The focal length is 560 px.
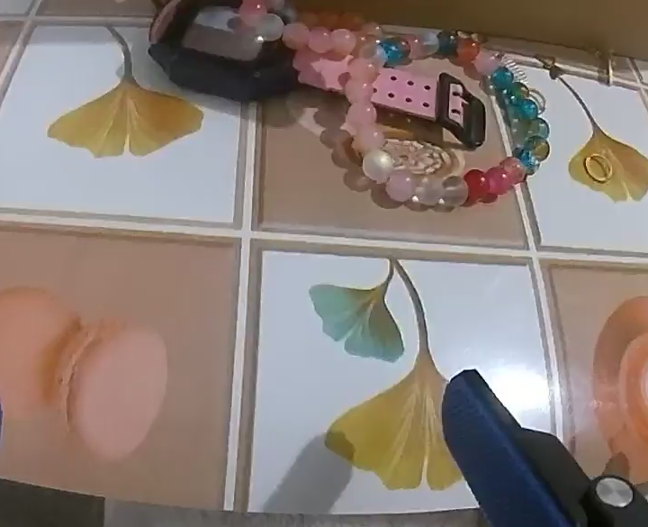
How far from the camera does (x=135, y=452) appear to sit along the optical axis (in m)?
0.13

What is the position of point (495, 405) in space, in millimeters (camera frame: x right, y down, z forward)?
(34, 28, 102)

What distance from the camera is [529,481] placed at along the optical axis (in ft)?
0.27

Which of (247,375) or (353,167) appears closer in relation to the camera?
(247,375)

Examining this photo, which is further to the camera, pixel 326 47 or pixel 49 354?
pixel 326 47

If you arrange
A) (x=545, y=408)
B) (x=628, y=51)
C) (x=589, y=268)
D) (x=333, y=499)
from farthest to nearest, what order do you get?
1. (x=628, y=51)
2. (x=589, y=268)
3. (x=545, y=408)
4. (x=333, y=499)

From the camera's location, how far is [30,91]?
17.4 cm

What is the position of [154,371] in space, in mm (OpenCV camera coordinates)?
(-45, 29, 141)

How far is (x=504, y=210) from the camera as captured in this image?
0.611 feet

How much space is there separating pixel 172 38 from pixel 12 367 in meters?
0.12

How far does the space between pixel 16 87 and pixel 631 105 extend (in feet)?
0.88

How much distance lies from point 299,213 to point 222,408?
0.07 metres

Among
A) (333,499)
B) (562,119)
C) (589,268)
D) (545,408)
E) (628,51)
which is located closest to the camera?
(333,499)

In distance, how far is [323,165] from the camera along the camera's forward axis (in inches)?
7.12

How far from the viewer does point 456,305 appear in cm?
16.6

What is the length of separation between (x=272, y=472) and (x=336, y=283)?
0.06m

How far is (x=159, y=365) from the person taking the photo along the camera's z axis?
0.14 m

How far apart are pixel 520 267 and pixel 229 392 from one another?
0.10 meters

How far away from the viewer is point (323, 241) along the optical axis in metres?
0.17

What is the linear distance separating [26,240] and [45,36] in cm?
9.6

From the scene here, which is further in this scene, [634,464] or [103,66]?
[103,66]

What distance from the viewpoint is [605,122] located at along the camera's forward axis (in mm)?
219

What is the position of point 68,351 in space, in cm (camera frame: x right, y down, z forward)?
(-6.9, 2.5, 13.8)
